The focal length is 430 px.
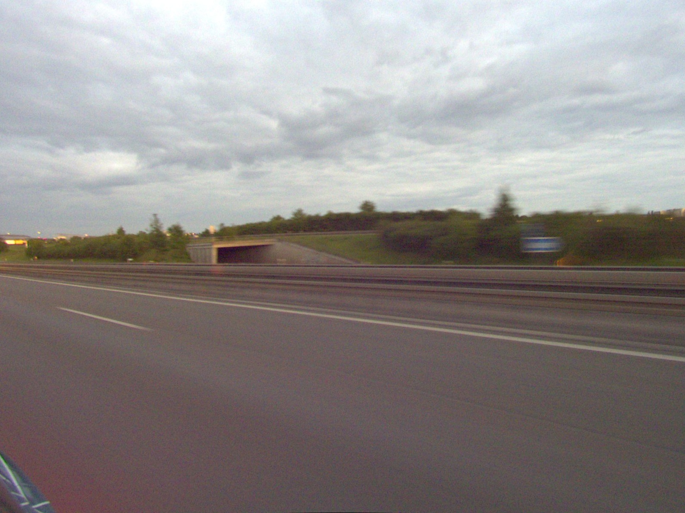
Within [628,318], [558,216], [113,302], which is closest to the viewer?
[628,318]

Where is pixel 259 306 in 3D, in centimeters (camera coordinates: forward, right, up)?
(1356, -262, -154)

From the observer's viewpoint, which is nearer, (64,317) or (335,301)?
(64,317)

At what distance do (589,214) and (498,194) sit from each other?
37.1 ft

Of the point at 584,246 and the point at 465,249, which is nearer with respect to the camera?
the point at 584,246

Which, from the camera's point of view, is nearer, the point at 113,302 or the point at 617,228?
the point at 113,302

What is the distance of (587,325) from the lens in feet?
28.3

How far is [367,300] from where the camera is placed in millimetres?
14477

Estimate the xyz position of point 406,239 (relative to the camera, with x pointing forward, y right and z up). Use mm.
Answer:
(62760, 9439, 2428)

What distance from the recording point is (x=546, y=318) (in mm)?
8969

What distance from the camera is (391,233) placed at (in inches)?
2635

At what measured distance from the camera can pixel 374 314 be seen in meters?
11.2

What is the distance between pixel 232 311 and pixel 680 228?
41.6 metres

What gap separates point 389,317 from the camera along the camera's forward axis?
10779 mm

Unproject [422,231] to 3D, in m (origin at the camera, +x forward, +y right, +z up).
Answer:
(62.85, 11.85, 3.59)

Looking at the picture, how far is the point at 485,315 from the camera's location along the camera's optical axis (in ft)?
34.2

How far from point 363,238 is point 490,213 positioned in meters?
26.2

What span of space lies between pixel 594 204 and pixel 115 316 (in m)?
47.6

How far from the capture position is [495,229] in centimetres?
5375

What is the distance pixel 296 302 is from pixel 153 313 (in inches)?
172

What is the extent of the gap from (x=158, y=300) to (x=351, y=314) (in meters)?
8.88

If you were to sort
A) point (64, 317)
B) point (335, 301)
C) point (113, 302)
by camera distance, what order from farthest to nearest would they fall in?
point (113, 302) > point (335, 301) > point (64, 317)

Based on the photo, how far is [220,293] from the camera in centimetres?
1878
